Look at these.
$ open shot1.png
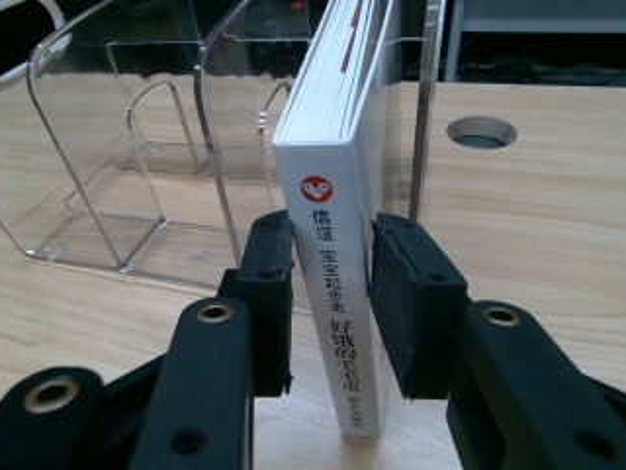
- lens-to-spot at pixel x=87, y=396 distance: 2.2 in
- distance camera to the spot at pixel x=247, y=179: 7.7 in
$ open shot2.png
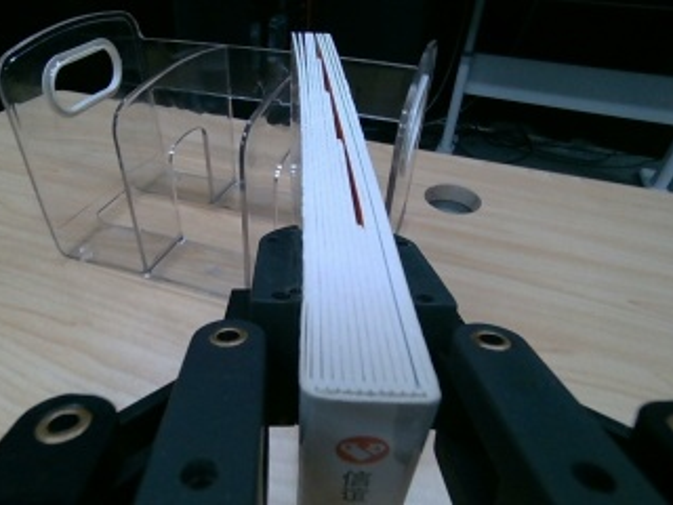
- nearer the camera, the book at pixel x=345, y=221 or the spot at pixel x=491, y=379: the spot at pixel x=491, y=379
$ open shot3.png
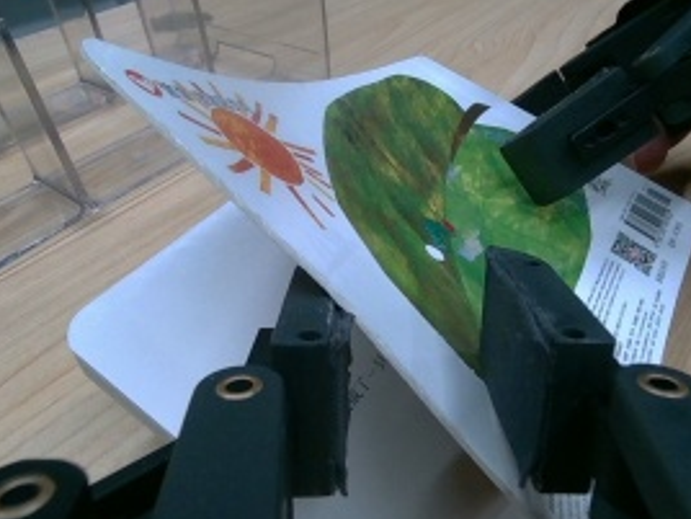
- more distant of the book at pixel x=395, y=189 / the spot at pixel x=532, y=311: the book at pixel x=395, y=189
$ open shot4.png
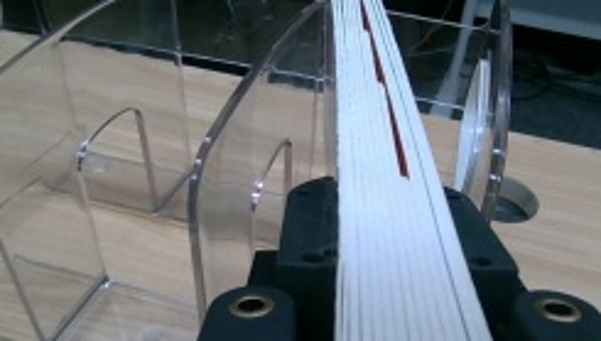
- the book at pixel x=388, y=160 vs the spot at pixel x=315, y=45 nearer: the book at pixel x=388, y=160
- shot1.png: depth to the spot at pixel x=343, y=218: 3.6 in
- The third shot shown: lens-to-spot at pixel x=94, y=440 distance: 6.6 in
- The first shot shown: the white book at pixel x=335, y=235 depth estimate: 3.7 in
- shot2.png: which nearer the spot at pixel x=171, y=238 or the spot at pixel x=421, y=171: the spot at pixel x=171, y=238
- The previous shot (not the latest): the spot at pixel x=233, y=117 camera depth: 4.8 in
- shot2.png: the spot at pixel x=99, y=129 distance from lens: 13.3 in
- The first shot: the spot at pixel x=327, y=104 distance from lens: 3.6 in
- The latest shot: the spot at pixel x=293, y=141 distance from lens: 10.1 in
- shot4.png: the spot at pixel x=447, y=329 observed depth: 2.5 in
